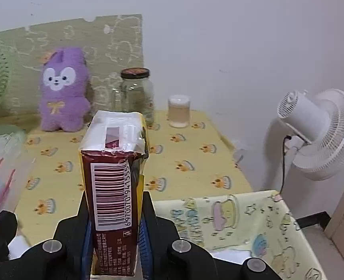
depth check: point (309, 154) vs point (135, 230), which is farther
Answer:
point (309, 154)
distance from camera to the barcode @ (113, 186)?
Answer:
roughly 8.5 cm
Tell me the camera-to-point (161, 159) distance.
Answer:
roughly 50.2 cm
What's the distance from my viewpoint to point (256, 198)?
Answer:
roughly 26.1 cm
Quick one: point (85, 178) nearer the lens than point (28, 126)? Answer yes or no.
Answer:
yes
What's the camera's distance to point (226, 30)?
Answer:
roughly 66.8 cm
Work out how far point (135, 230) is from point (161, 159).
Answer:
roughly 40.5 cm
